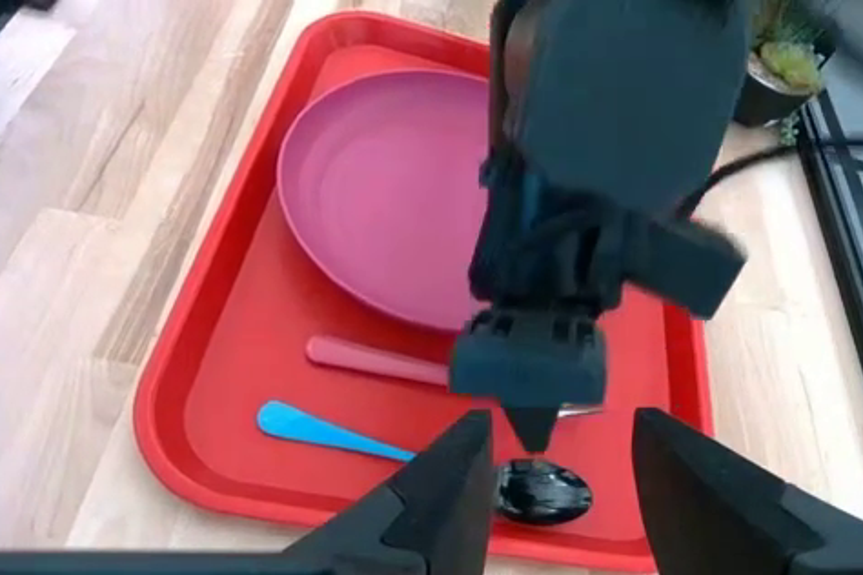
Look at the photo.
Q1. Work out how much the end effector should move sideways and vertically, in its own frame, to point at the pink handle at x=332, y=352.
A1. left: 12.0 cm; down: 8.9 cm

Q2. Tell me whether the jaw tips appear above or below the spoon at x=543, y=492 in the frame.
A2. above

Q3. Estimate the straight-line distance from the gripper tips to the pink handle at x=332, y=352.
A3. 28.9 cm

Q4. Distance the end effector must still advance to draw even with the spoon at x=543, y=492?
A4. 19.3 cm

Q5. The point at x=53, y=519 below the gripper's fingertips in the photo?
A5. yes

